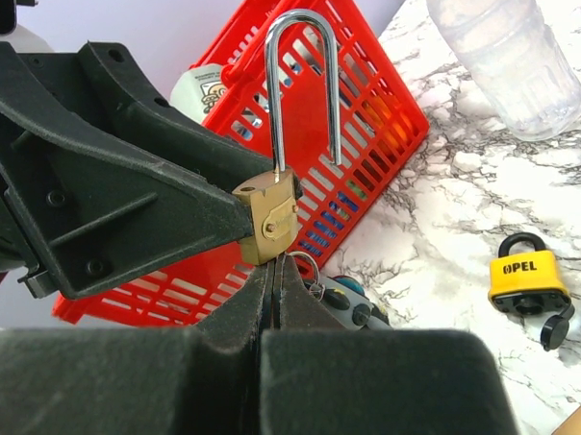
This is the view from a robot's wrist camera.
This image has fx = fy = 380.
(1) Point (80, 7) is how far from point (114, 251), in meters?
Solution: 0.604 m
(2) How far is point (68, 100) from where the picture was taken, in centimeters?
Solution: 16.4 cm
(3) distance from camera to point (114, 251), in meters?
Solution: 0.145 m
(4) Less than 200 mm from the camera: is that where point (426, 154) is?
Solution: No
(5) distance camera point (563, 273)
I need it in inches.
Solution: 10.8 in
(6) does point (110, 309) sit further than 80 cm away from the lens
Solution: No
